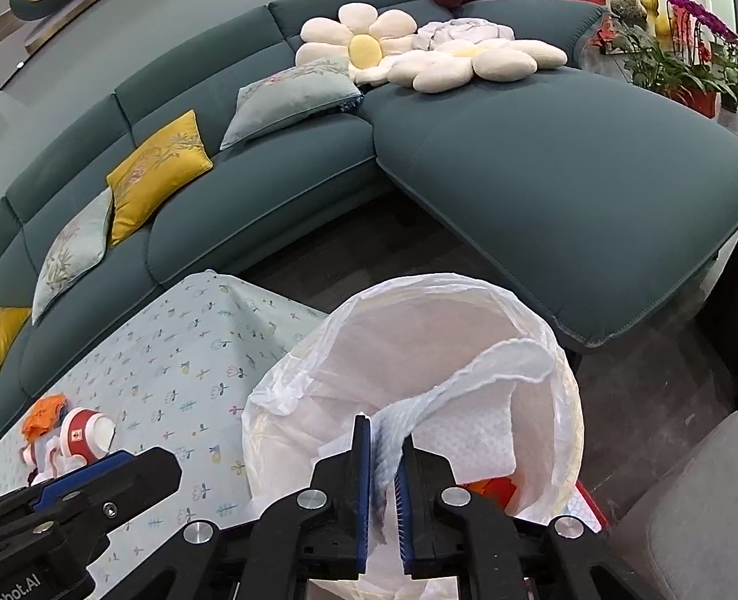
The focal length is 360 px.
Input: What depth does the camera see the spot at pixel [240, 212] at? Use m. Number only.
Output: 0.878
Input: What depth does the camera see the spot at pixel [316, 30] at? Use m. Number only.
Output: 1.115
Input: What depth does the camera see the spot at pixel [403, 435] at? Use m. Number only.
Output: 0.099
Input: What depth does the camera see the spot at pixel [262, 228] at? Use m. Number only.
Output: 0.914
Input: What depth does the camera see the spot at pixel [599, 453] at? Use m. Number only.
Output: 0.539
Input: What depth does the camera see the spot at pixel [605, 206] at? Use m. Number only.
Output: 0.416
